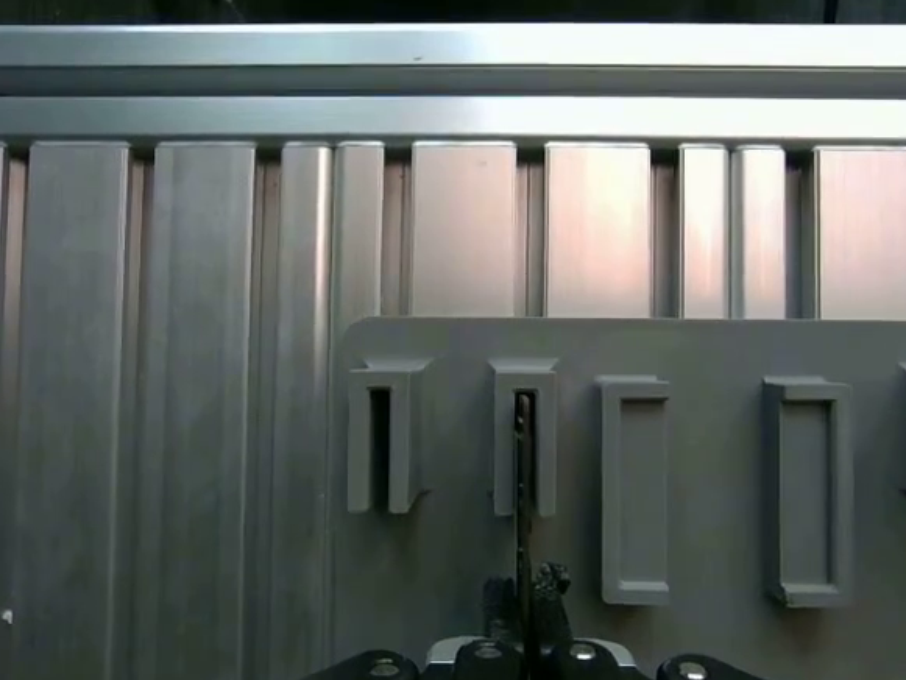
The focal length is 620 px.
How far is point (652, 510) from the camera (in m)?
0.164
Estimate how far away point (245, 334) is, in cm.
18.3
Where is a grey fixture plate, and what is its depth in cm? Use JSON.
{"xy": [732, 520], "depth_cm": 17.2}
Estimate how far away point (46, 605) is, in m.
0.183
